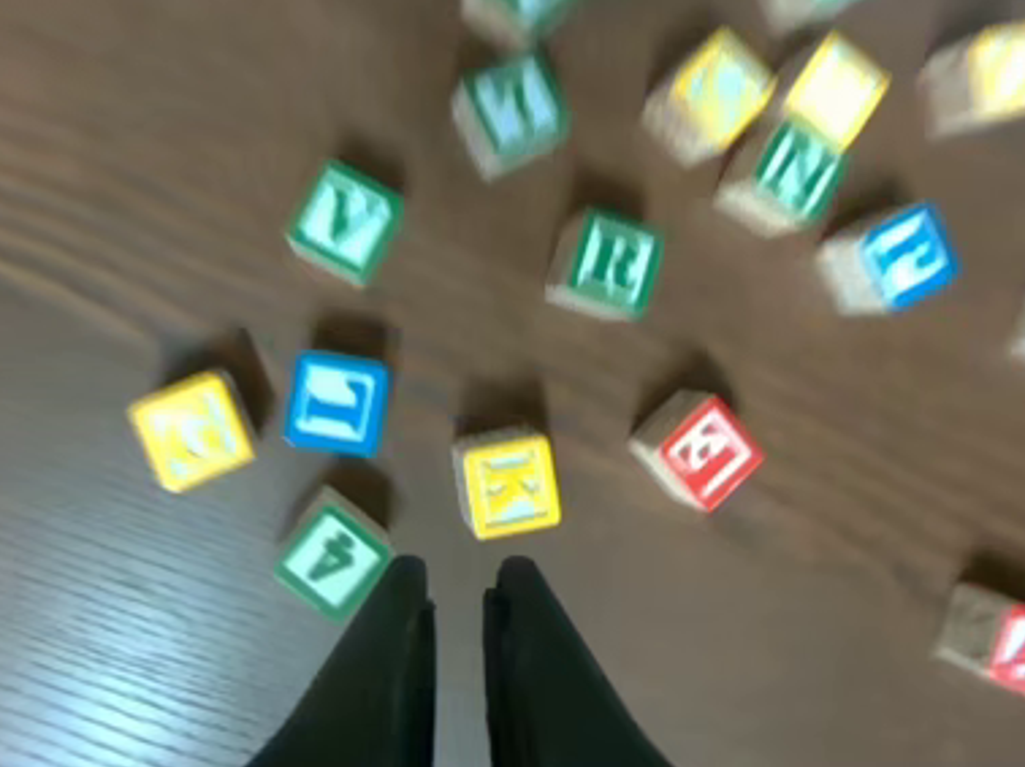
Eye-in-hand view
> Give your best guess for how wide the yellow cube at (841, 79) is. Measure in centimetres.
3.2 cm
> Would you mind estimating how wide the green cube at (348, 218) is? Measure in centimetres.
3.1 cm
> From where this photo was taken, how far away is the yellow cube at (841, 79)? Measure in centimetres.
32.5 cm
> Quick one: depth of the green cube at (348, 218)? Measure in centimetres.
29.6 cm
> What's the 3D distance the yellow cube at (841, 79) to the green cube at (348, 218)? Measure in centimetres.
18.9 cm
